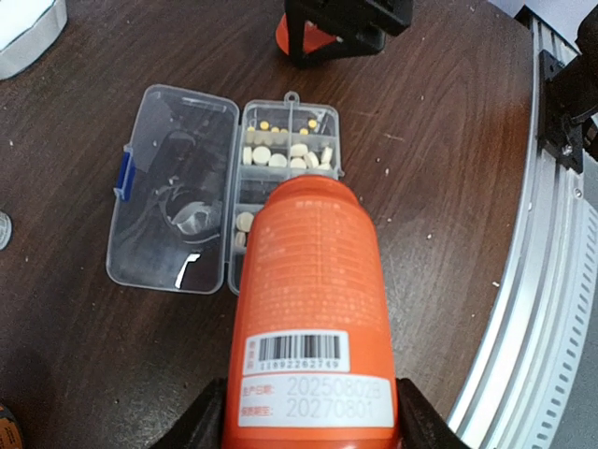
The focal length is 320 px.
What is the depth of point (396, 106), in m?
0.23
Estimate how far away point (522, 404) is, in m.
0.18
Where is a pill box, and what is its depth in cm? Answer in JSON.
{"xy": [188, 181], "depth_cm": 19.5}
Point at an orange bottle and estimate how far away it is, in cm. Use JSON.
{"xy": [312, 385], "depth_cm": 6.6}
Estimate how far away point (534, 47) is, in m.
0.31
